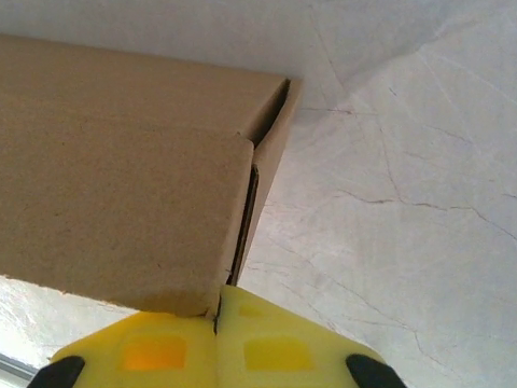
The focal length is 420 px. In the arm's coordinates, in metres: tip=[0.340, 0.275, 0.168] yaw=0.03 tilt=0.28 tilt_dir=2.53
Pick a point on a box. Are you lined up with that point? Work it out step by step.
Box: at (98, 174)
Spot straight below the gripper: (274, 135)
Gap right in the image ≈ -0.031 m
Gap up in the image ≈ 0.026 m (measured parallel to the ground, though from here the point appears below the landing spot)
Image right, in the arm's axes = (cos(yaw), sin(yaw)) = (cos(0.03), sin(0.03)) = (1.000, 0.030)
Image up, in the arm's axes = (-sin(yaw), cos(yaw)) = (-0.030, 1.000)
Move = gap right · image right + gap up · image up = -0.031 · (1.000, 0.030) + 0.026 · (-0.030, 1.000) = (-0.032, 0.025) m
Target = tip + move = (0.340, 0.275) + (-0.032, 0.025) = (0.308, 0.300) m
Distance to move = √((-0.032)² + 0.025²) = 0.041 m
Lined up (within 0.02 m)? 0.041 ≥ 0.02, so no
